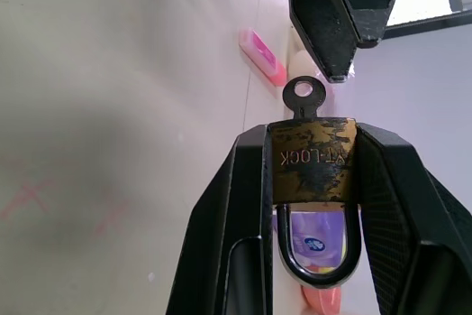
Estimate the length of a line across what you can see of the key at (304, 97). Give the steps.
Actual size ≈ 1.2 cm
Edge pixels: (283, 97), (325, 97)
Size in the image = 325 - 283 = 42 px
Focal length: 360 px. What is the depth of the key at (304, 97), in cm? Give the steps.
Distance = focal length * actual size / size in the image = 360 * 1.2 / 42 = 10.3 cm
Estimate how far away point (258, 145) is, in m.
0.085
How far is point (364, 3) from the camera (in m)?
0.091
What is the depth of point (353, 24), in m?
0.093
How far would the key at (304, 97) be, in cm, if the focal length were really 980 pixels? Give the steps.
Distance = focal length * actual size / size in the image = 980 * 1.2 / 42 = 28.0 cm
